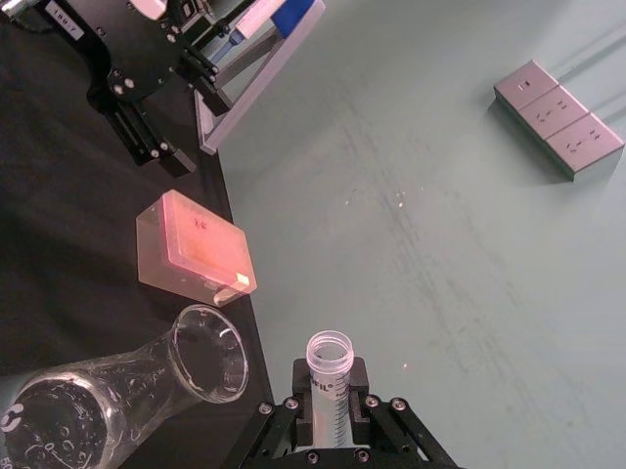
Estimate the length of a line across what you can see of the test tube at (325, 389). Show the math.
Real size ≈ 1.4 cm
Opposite edges: (311, 389), (348, 389)
Size in the image = 348 - 311 = 37 px
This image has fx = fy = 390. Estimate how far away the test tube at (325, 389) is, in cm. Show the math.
Depth = focal length · real size / size in the image = 390 · 1.4 / 37 = 14.8 cm
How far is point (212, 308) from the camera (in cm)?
42.9
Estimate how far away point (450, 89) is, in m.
0.883
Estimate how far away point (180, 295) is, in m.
0.398
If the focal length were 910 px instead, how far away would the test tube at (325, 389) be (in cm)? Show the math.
Depth = focal length · real size / size in the image = 910 · 1.4 / 37 = 34.4 cm
